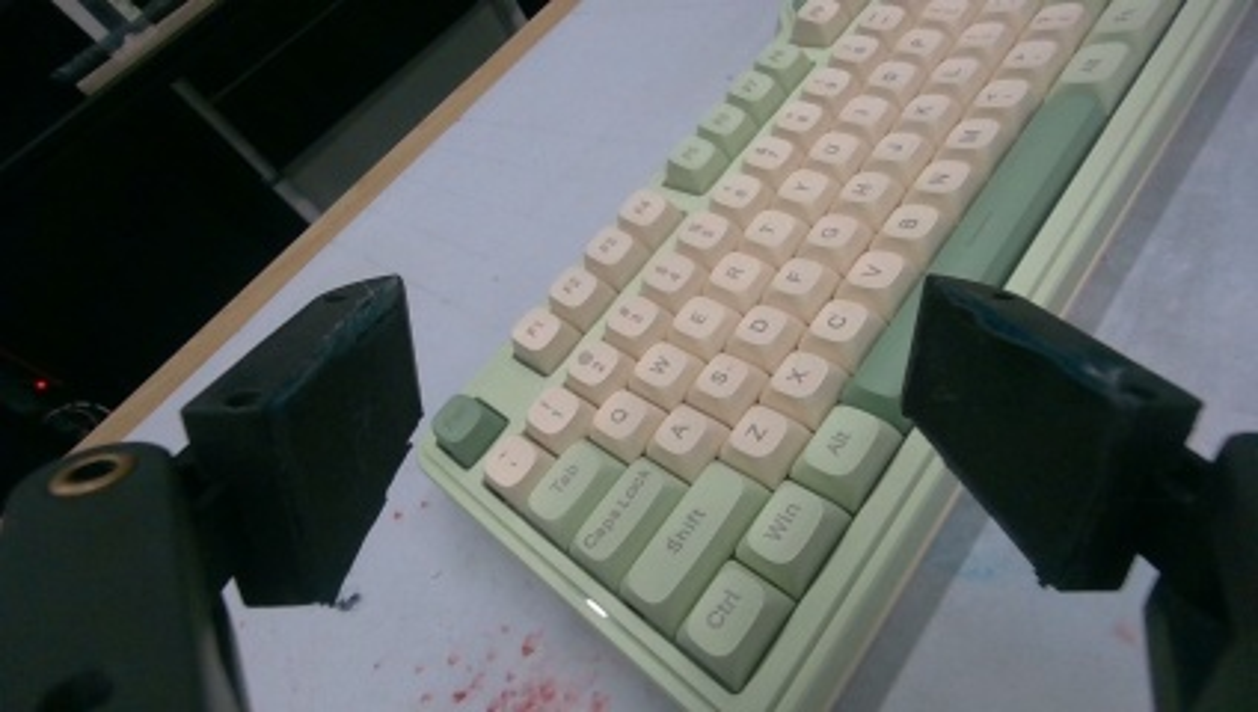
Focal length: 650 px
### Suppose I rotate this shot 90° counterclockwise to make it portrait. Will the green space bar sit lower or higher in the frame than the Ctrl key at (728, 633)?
higher

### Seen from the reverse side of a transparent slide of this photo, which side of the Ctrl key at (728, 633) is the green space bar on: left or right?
left

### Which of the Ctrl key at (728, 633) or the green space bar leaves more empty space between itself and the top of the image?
the Ctrl key

